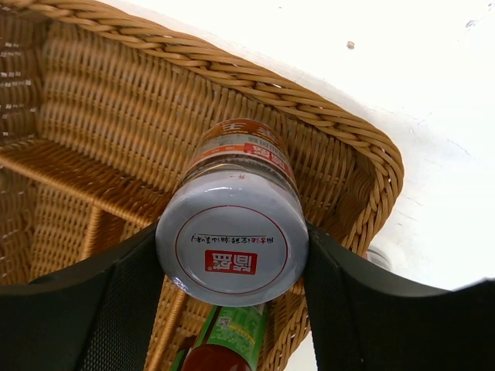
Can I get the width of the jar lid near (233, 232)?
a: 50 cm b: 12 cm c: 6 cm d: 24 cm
c: 6 cm
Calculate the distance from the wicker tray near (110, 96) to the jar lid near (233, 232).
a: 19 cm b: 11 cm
a: 19 cm
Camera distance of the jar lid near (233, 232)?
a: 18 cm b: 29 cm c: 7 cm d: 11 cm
d: 11 cm
